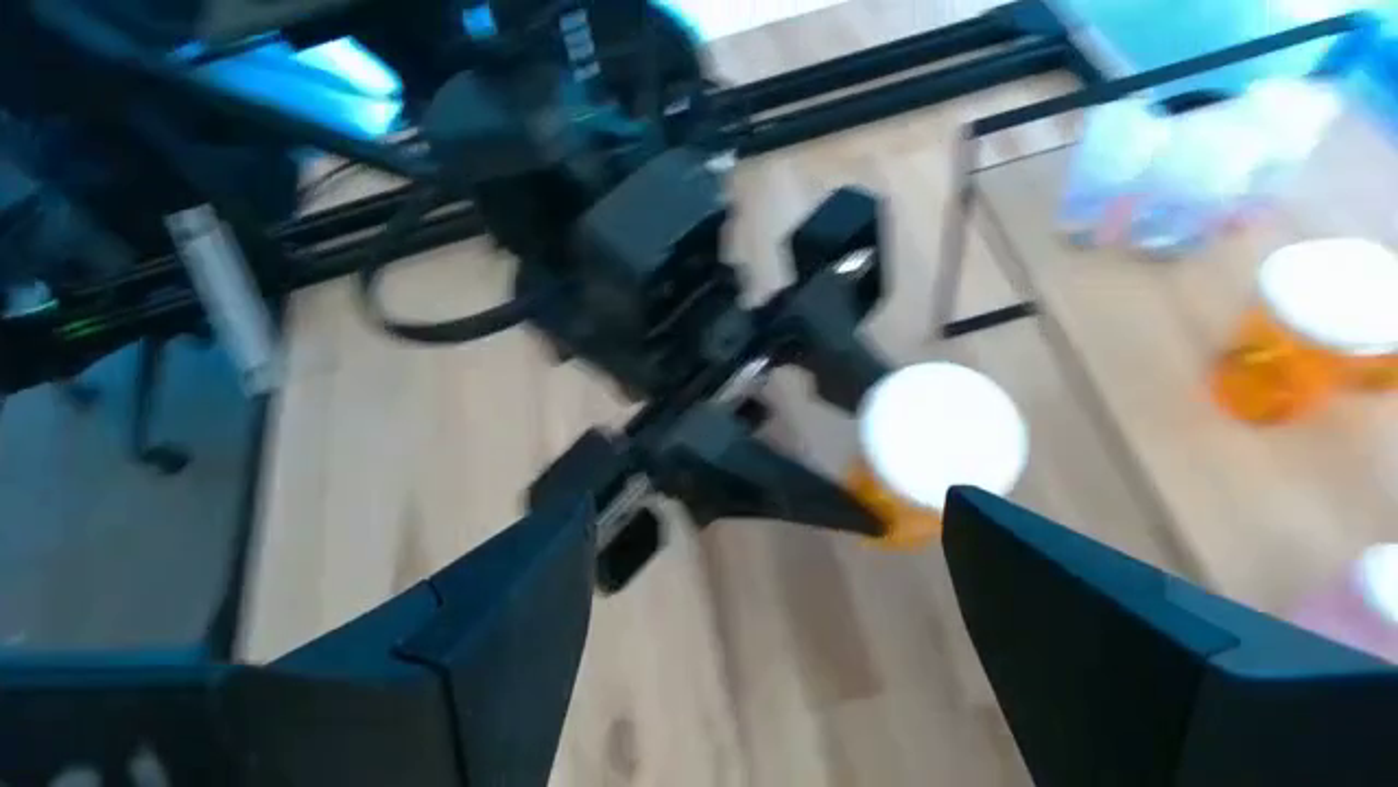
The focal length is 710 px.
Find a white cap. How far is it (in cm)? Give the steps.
Pixel: (944, 436)
Opposite edges: (863, 454), (1019, 413)
Size in the image = sqrt((1019 - 863)**2 + (454 - 413)**2) = 161 px
Real size ~ 5.2 cm
Depth = focal length * real size / size in the image = 710 * 5.2 / 161 = 22.9 cm
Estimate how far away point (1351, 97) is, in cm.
35.9
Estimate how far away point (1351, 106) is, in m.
0.36
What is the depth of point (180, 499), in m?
1.47
